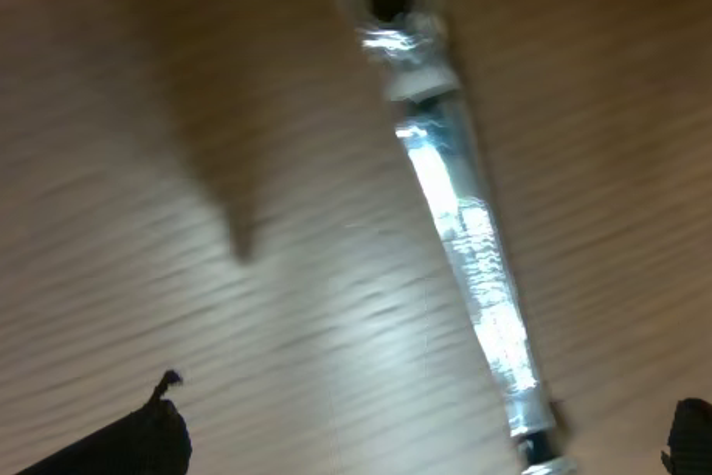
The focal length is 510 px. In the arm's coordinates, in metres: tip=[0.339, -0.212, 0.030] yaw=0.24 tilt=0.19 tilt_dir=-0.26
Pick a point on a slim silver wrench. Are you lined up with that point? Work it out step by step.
Slim silver wrench: at (391, 5)
Spot straight below the gripper: (397, 311)
Offset right in the image ≈ 0.000 m
Offset up in the image ≈ 0.072 m
Image right, in the arm's axes = (cos(yaw), sin(yaw)) = (cos(0.24), sin(0.24)) = (0.971, 0.238)
Image up, in the arm's axes = (-sin(yaw), cos(yaw)) = (-0.238, 0.971)
Move = offset right × image right + offset up × image up = 0.000 × (0.971, 0.238) + 0.072 × (-0.238, 0.971) = (-0.017, 0.070) m
Goal = tip + move = (0.339, -0.212) + (-0.017, 0.070) = (0.322, -0.142) m
Length of the move = √((-0.017)² + 0.070²) = 0.072 m
Lined up (within 0.02 m)? 0.072 ≥ 0.02, so no
